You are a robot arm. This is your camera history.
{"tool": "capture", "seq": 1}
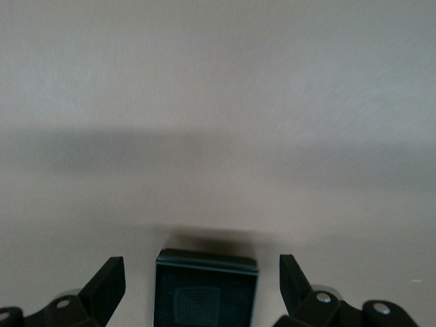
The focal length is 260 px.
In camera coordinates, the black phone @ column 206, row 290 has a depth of 18.1 centimeters.
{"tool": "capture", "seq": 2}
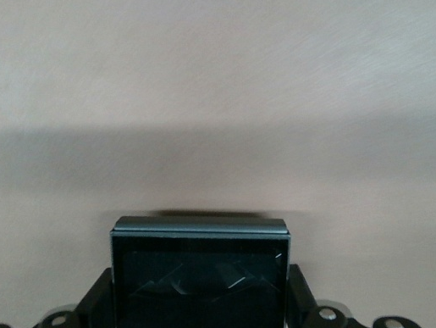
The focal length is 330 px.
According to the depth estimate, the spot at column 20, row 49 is 14.8 centimeters from the camera.
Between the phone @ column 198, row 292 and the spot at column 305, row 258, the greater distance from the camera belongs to the spot at column 305, row 258.
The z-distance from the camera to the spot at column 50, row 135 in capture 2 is 15.4 centimeters.
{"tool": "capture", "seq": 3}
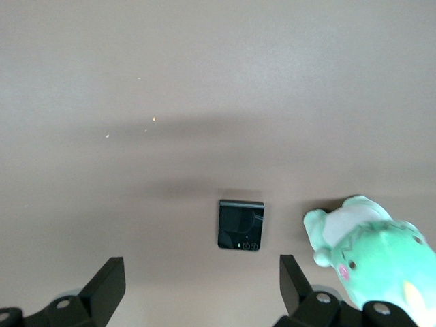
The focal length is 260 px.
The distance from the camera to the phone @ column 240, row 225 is 42.5 centimeters.
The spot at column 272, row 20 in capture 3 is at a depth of 35.1 centimeters.
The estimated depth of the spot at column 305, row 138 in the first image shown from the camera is 17.6 centimeters.
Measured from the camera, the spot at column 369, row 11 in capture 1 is 16.3 centimeters away.
